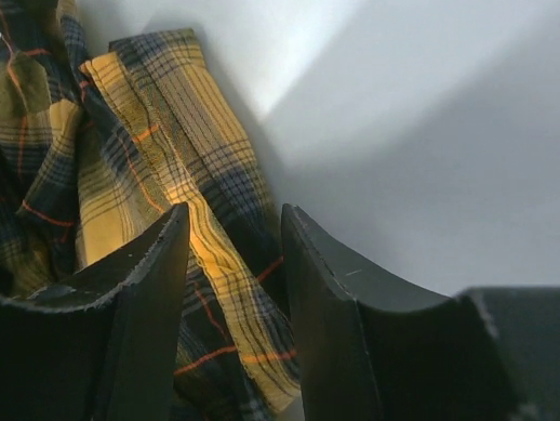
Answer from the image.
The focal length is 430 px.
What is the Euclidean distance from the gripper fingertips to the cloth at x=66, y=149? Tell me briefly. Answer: Looks like 0.101 m.
